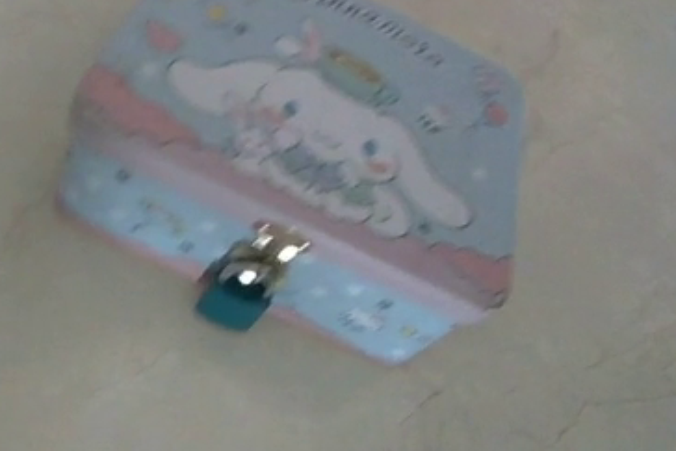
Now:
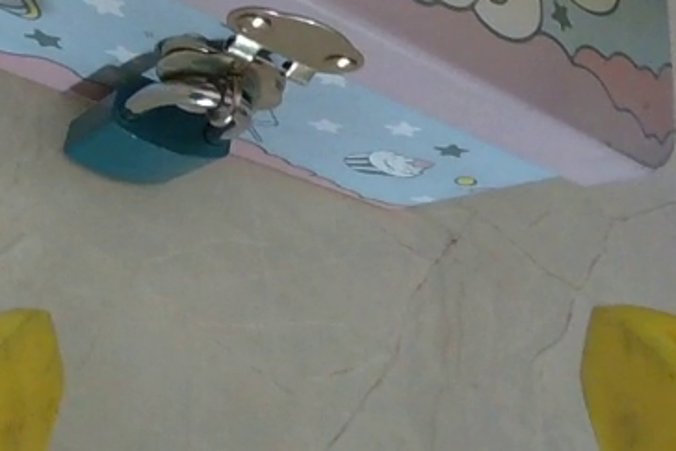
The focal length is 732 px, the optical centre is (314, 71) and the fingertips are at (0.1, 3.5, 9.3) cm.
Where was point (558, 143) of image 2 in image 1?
[425, 291]
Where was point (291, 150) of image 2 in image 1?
[311, 313]
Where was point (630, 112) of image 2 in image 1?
[469, 277]
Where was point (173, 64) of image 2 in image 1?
[237, 253]
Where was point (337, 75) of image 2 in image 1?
[304, 254]
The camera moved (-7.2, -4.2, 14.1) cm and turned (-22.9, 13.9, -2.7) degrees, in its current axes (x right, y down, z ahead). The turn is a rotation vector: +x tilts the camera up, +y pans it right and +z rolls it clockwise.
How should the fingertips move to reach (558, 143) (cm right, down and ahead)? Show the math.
Match in image 1: (425, 291)
Lens distortion: small
With the camera's turn undone = (425, 291) rotated by (22.9, -13.9, 2.7) degrees = (240, -9)
Disparity in x = 240 - 558 = -318 px
Pixels from centre = 240 - 314 = -74 px
Depth = (focal length * move right - pixels from centre * move ahead) / disparity = (732 * (-7.2) - (-74) * 14.1) / (-318) = (-5270.4 - (-1043.4)) / (-318) = -4227 / (-318) = 13.3 cm
Right of the camera = (x - centre x) * depth / focal length = (558 - 314) * 13.3 / 732 = 4.4 cm
Down from the camera = (y - centre y) * depth / focal length = (143 - 71) * 13.3 / 732 = 1.3 cm
From the fingertips = (right, down, depth) - fingertips = (4.4, 1.3, 13.3) - (0.1, 3.5, 9.3) = (4.3, -2.2, 4.0) cm
Between the fingers? no
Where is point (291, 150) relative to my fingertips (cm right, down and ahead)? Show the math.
Match in image 1: (311, 313)
Lens distortion: small
With the camera's turn undone = (311, 313) rotated by (22.9, -13.9, 2.7) degrees = (127, 9)
Disparity in x = 127 - 291 = -164 px
Pixels from centre = 127 - 314 = -187 px
Depth = (focal length * move right - pixels from centre * move ahead) / disparity = (732 * (-7.2) - (-187) * 14.1) / (-164) = (-5270.4 - (-2636.7)) / (-164) = -2633.7 / (-164) = 16.1 cm
Right of the camera = (x - centre x) * depth / focal length = (291 - 314) * 16.1 / 732 = -0.5 cm
Down from the camera = (y - centre y) * depth / focal length = (150 - 71) * 16.1 / 732 = 1.7 cm
From the fingertips = (right, down, depth) - fingertips = (-0.5, 1.7, 16.1) - (0.1, 3.5, 9.3) = (-0.6, -1.8, 6.8) cm
Between the fingers? no
